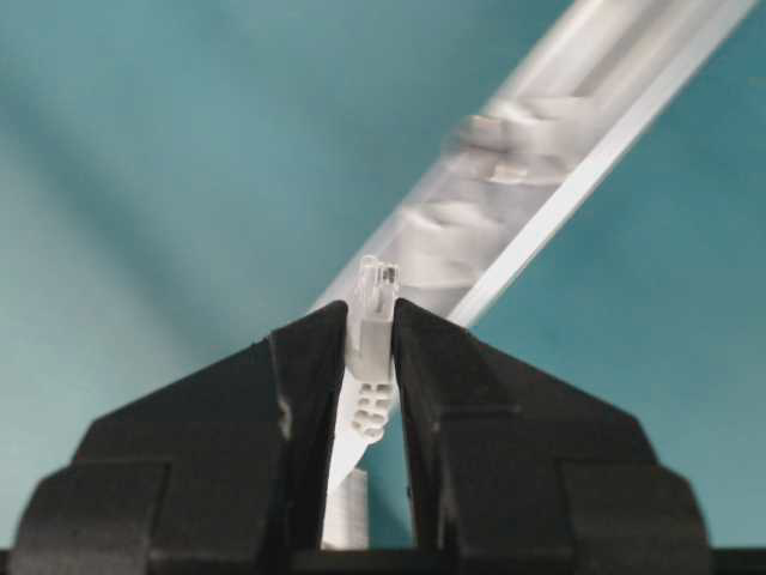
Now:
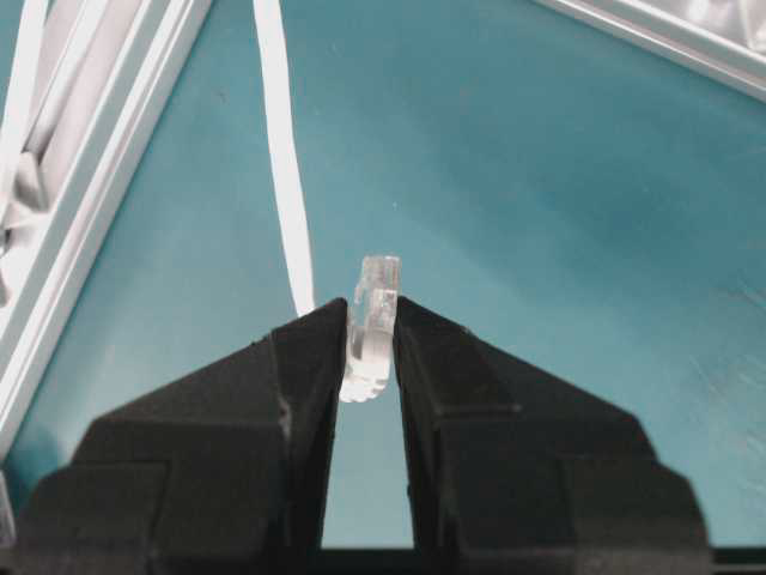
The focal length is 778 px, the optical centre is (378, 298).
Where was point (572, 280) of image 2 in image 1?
out of view
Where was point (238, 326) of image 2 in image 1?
[723, 358]
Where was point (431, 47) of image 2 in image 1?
out of view
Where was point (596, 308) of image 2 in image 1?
out of view
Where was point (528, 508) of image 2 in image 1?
on the gripper
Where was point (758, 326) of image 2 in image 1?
out of view
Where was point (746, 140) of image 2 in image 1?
out of view
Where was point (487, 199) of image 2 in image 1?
out of view
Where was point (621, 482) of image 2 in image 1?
on the gripper
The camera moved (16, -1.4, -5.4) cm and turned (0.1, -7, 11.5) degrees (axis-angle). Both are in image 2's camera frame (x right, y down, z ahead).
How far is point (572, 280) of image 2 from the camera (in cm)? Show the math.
Same point in image 1: out of view, so can't triangulate
Depth by eye: about 21.5 cm
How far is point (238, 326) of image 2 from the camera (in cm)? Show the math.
Same point in image 1: (723, 358)
Lens distortion: small
Without the rotation = (723, 358) rotated by (-0.1, 7, -11.5) degrees = (849, 279)
Parallax in x = 849 - 238 = 611 px
Pixels from centre = 849 - 378 = 471 px
Depth = (focal length * move right - pixels from centre * move ahead) / parallax = (778 * 16 - 471 * (-5.4)) / 611 = (12448 - (-2543.4)) / 611 = 14991.4 / 611 = 24.5 cm
